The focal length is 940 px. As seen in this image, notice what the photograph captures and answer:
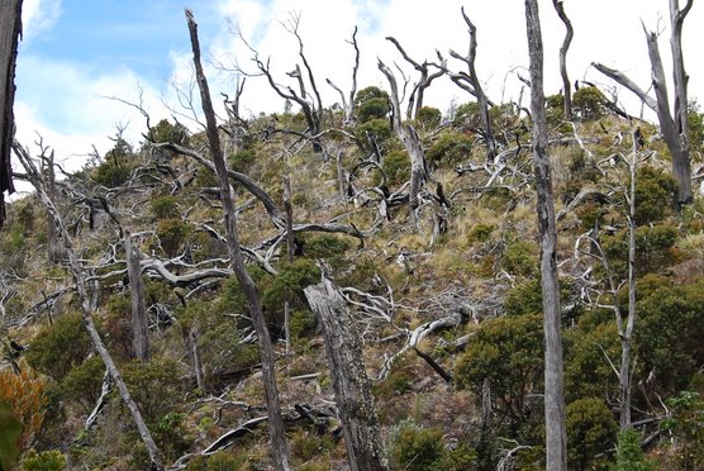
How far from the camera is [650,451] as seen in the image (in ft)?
43.0

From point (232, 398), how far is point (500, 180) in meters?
10.3

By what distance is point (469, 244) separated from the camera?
71.1 ft

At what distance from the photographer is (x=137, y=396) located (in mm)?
16560

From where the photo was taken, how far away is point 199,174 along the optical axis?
3107 centimetres

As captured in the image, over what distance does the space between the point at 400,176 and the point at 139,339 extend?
10.6m

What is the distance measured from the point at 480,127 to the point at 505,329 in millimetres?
17087

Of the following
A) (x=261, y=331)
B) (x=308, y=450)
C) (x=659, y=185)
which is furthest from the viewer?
(x=659, y=185)

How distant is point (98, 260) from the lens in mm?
24985

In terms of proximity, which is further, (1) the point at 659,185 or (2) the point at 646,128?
(2) the point at 646,128

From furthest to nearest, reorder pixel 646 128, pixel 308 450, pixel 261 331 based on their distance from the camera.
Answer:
pixel 646 128
pixel 308 450
pixel 261 331

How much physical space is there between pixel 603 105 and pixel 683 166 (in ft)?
35.7

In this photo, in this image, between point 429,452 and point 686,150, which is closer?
point 429,452

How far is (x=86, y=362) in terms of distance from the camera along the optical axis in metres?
18.3

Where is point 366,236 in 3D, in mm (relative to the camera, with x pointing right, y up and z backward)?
(371, -19, -23765)

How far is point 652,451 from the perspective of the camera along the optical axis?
1307 cm

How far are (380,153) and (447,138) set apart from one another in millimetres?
2324

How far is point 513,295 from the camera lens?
53.4 feet

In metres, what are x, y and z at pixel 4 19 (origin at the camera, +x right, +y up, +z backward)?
(-1.18, 0.73, -3.19)

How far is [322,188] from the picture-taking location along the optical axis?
30.1 meters

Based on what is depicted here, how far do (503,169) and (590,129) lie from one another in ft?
21.8

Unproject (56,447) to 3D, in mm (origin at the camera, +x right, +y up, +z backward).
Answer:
(-5435, -3902, -17278)

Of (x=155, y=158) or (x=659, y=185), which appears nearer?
(x=659, y=185)
